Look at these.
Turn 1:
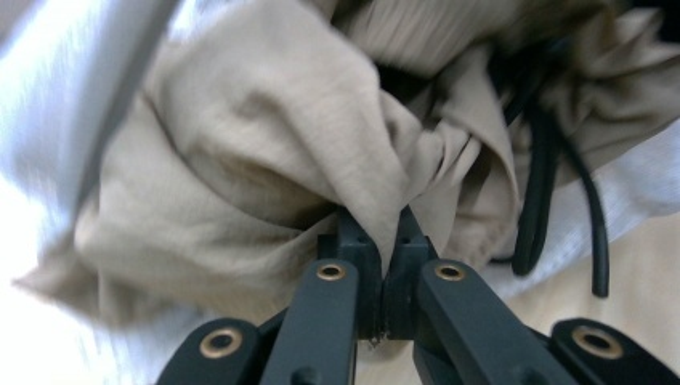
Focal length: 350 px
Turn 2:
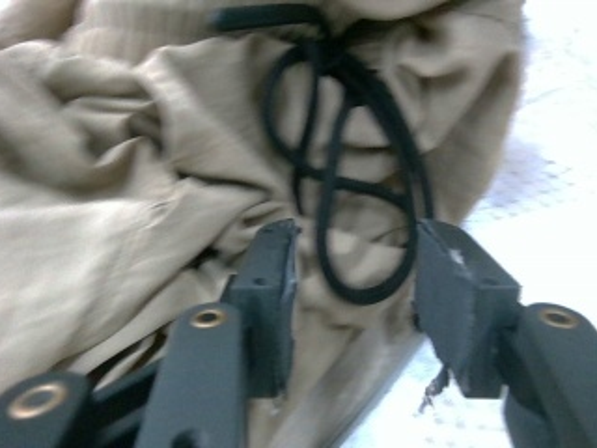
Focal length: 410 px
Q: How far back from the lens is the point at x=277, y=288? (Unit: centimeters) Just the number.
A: 7.1
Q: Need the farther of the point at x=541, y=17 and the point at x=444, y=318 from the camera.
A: point at x=541, y=17
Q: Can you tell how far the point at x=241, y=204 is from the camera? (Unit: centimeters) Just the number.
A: 10.8
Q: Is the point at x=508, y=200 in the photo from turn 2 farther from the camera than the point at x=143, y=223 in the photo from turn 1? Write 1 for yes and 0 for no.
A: 1
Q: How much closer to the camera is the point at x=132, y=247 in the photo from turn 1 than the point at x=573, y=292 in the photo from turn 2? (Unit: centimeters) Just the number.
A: 5.5
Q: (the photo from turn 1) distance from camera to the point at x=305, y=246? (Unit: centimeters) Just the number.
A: 9.4
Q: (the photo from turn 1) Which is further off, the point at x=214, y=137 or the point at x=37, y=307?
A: point at x=37, y=307
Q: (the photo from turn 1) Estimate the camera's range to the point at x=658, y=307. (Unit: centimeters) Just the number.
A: 18.1
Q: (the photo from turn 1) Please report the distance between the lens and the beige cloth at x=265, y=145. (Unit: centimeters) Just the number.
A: 8.6
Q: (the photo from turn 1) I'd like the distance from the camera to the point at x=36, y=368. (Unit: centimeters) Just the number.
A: 16.1
